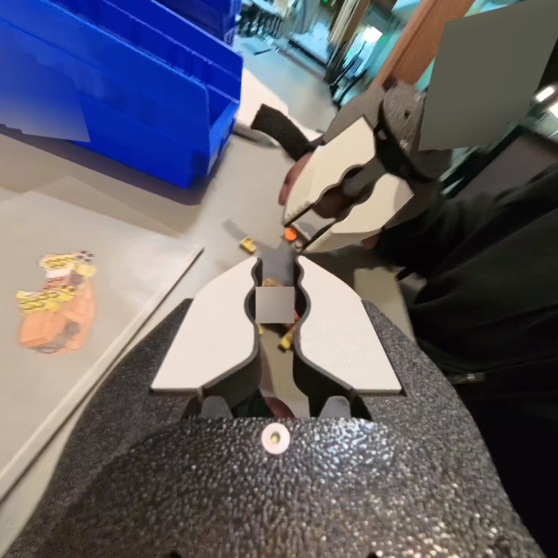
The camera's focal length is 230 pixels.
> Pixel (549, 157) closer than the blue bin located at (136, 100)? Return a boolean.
False
